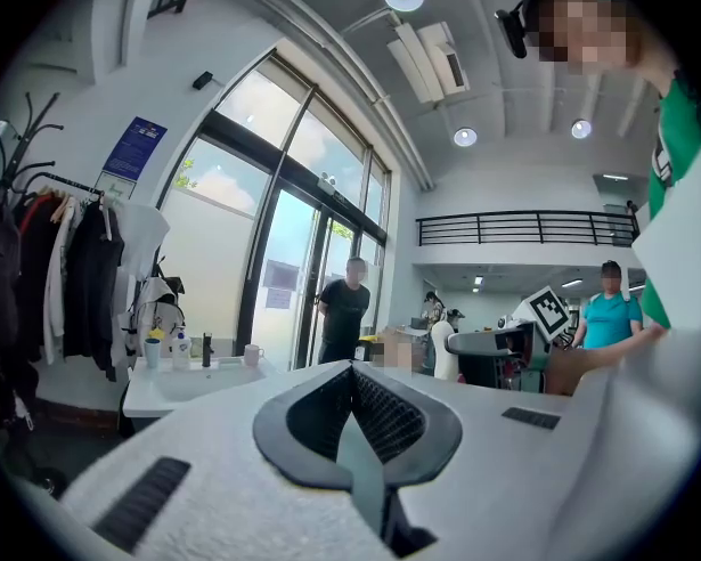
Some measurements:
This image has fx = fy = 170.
Checking: how far is the spot at (194, 275) from my camera right now?
1.18 m.

From where this photo was taken, how far away is the spot at (218, 237)?
1.32 m.

Okay, the spot at (268, 286) versus the spot at (215, 297): which one's closer to the camera?
The spot at (215, 297).

Where along the depth axis is the spot at (420, 151), counting from the camera?
4.17 m.

What depth does the camera see the spot at (438, 302) at?
3.12 m.

Guess how far the spot at (455, 149) is from the lens.
3.92 m.

Find the distance between the spot at (215, 297) and the spot at (194, 275).
0.27 m.

